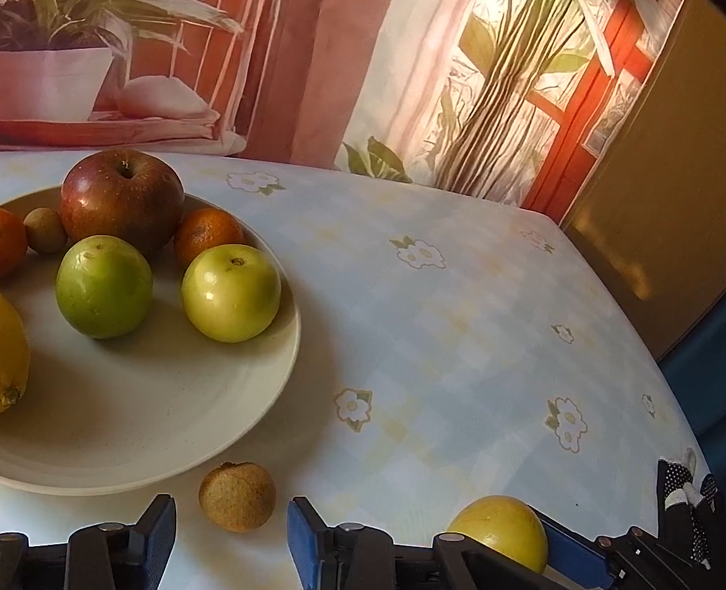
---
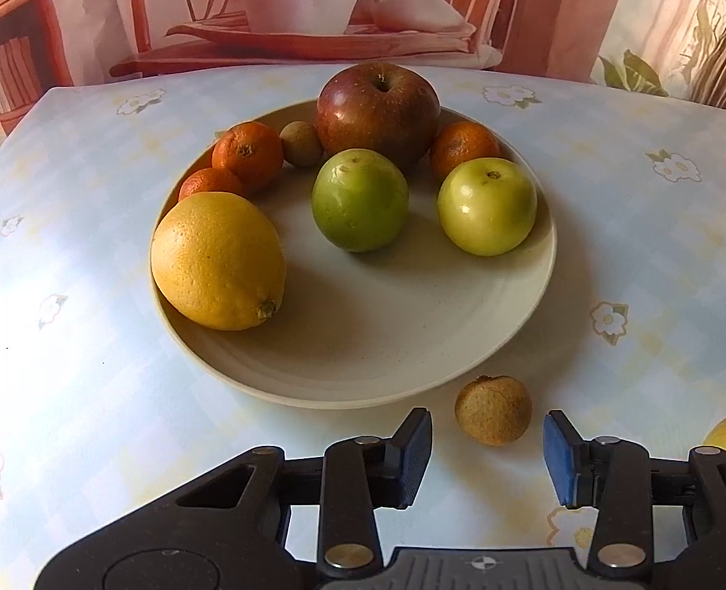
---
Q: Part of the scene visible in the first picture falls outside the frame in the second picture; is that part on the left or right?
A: right
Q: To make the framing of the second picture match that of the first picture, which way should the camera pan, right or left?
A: right
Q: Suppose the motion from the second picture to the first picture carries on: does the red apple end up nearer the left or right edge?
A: left
